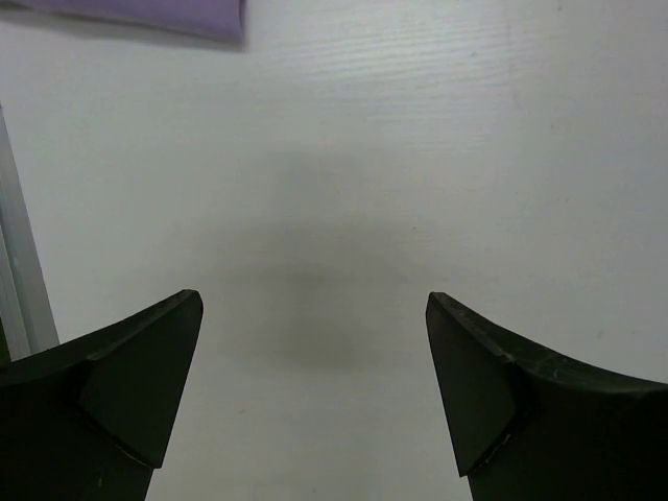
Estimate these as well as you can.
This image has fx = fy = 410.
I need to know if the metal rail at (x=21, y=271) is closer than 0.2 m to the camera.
no
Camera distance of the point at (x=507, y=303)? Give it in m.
around 0.319 m
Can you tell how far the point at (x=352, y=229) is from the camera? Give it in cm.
around 31.0 cm
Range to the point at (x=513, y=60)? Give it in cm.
around 27.0 cm
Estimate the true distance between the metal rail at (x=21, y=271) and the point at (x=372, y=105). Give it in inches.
around 12.5 in
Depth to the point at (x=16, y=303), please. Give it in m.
around 0.355 m
